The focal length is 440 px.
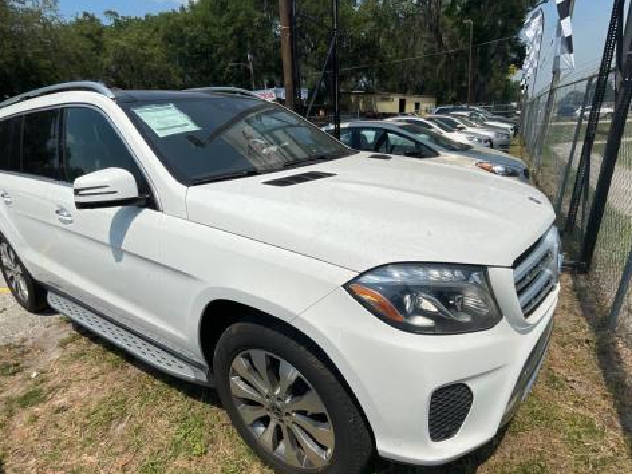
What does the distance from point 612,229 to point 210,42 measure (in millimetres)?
50088

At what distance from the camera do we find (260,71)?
163 ft

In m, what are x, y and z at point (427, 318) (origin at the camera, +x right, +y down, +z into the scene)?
(0.40, 0.29, 1.59)

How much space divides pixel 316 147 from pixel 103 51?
161 feet

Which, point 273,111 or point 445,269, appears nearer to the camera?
point 445,269

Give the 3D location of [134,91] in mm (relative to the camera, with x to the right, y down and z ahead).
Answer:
(-1145, -915, 2831)

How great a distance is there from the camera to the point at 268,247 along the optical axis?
5.88 feet

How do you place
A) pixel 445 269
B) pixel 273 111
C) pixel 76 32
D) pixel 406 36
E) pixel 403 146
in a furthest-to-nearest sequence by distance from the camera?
pixel 406 36 → pixel 76 32 → pixel 403 146 → pixel 273 111 → pixel 445 269

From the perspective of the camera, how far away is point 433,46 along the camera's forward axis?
49.4 metres

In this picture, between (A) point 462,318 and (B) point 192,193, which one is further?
(B) point 192,193

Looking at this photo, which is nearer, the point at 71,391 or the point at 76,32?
the point at 71,391

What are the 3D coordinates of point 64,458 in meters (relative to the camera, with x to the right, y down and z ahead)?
(-1.35, 1.19, 2.35)

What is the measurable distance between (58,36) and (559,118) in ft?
107

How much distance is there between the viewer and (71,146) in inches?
112

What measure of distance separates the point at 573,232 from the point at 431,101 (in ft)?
174

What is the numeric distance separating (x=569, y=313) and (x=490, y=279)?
2.39 meters

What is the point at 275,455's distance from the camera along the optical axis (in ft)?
6.96

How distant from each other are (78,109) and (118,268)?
1082mm

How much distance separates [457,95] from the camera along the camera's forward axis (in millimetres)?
50984

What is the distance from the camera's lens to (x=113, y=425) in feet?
8.42

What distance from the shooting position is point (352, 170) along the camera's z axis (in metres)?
2.64

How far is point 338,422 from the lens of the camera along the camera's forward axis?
5.79 feet

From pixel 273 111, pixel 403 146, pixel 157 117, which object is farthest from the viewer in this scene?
pixel 403 146
